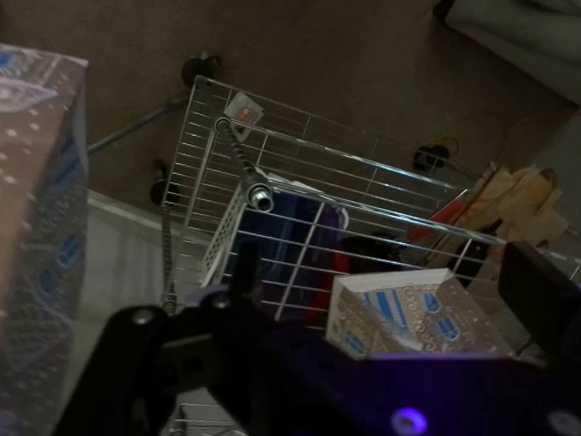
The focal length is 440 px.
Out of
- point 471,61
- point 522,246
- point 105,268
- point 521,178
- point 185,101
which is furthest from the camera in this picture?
point 471,61

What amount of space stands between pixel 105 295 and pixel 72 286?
2.445ft

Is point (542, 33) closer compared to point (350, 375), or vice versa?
point (350, 375)

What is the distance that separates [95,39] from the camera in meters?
1.271

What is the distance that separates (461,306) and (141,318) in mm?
539

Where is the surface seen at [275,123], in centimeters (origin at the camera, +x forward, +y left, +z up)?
(151.6, 5.0, 32.1)

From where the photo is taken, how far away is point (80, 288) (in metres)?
0.388

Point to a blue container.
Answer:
[281,236]

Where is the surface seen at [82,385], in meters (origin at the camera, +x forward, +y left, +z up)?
(0.087, 0.040, -0.032)

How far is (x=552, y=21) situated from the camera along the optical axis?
1.203 m

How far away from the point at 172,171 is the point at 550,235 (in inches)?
43.27

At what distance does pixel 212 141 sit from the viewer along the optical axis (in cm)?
79.6

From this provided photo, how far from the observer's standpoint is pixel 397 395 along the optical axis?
7.5cm

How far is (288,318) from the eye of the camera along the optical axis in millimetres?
783

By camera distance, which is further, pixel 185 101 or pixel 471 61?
pixel 471 61

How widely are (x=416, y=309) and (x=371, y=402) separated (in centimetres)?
54.4

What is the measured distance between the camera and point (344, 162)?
5.394 feet

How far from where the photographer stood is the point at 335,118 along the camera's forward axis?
1577 millimetres
